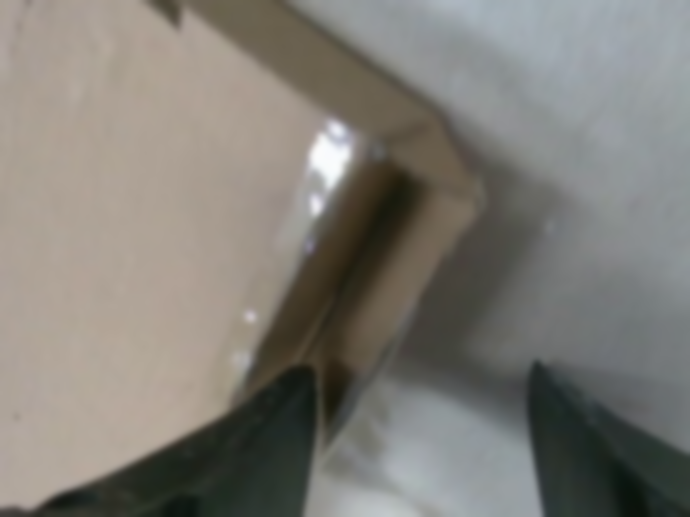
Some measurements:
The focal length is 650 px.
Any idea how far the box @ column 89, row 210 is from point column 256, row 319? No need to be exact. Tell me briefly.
Around 2 inches, point to point.

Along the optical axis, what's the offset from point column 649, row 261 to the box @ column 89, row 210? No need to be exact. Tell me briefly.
1 inch behind.

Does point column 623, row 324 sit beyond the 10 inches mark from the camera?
No.

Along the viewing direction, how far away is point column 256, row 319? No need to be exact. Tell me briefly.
About 5 inches from the camera.

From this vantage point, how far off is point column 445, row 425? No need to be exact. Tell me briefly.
I'd estimate 6 inches.

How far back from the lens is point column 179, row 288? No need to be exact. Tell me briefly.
Roughly 6 inches from the viewpoint.

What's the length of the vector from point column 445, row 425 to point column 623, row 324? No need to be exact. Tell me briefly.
Straight line: 2 inches.

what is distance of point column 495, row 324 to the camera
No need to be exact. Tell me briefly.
Looks like 6 inches.

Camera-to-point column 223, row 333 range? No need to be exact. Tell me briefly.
Roughly 6 inches.

